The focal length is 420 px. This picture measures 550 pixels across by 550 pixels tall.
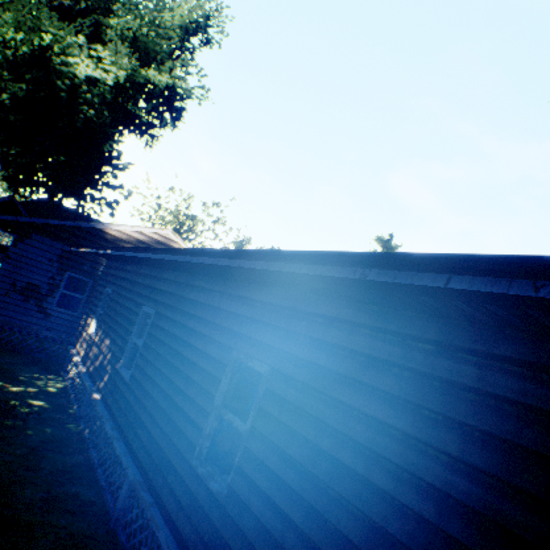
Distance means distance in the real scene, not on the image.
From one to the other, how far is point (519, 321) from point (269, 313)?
325 centimetres

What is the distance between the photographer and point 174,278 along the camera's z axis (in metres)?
8.89

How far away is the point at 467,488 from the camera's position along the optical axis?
2.56m

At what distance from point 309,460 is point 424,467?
1.24 meters

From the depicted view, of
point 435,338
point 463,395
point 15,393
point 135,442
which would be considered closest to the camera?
point 463,395

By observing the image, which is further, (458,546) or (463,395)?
(463,395)

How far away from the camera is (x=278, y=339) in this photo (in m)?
4.93

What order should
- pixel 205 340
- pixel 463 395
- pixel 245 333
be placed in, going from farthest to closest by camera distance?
pixel 205 340 → pixel 245 333 → pixel 463 395

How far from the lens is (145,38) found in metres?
31.9

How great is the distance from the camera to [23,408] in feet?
35.6

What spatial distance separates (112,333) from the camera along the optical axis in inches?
453

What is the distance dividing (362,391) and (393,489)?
846 millimetres

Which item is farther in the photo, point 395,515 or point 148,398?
point 148,398

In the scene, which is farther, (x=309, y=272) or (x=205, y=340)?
(x=205, y=340)

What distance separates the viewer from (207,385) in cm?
595

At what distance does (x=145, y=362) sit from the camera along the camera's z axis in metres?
8.48

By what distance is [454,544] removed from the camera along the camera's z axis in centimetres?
249

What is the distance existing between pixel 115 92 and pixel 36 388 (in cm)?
2396

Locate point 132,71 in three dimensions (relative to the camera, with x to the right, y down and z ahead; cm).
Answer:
(-958, -1362, 3008)

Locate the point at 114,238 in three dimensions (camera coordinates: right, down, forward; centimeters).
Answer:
(-668, -147, 1808)

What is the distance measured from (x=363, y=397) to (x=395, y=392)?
340 millimetres

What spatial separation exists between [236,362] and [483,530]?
3.77 metres

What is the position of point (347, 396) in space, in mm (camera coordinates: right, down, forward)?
(658, 1102, 3705)
